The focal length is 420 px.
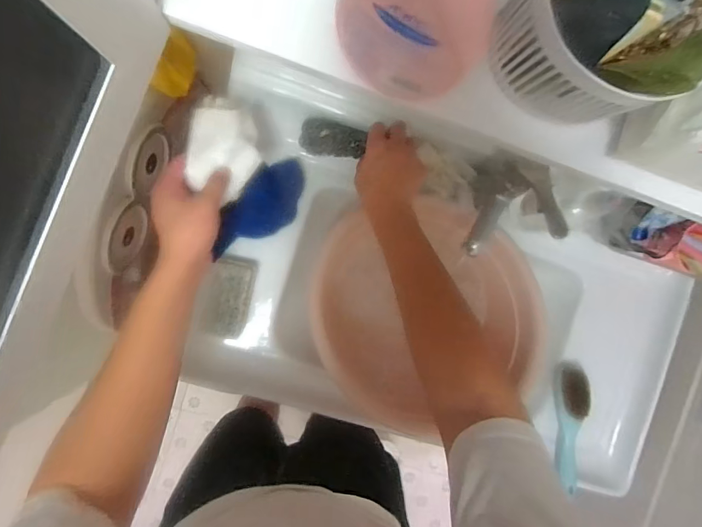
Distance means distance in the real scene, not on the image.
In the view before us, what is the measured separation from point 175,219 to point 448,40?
32.7 centimetres

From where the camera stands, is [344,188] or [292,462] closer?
[344,188]

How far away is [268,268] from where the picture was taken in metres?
0.652

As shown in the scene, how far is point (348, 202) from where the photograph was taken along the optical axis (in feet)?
2.094

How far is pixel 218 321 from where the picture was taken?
23.55 inches

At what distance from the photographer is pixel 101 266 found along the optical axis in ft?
1.985

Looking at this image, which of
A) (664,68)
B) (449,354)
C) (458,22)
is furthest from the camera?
(449,354)

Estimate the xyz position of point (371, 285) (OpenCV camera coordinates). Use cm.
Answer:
(3.1, 3.2, 63.0)

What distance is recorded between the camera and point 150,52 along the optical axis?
29.0 centimetres

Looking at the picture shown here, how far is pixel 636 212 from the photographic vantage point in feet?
1.858

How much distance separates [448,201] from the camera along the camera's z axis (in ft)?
2.188

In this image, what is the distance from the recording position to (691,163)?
0.933ft

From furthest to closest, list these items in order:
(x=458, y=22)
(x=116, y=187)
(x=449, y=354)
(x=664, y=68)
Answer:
1. (x=116, y=187)
2. (x=449, y=354)
3. (x=664, y=68)
4. (x=458, y=22)

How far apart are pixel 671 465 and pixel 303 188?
2.357 feet

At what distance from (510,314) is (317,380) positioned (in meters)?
0.316

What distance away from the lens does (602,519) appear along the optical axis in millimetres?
703

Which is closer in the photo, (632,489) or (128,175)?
(128,175)

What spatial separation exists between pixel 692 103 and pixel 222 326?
553 millimetres

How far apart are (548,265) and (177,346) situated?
0.622m

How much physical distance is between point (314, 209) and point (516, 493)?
459 millimetres

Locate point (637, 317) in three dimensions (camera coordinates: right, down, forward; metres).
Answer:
(0.479, 0.090, 0.703)

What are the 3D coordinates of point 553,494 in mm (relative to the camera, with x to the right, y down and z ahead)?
(151, 173, 313)
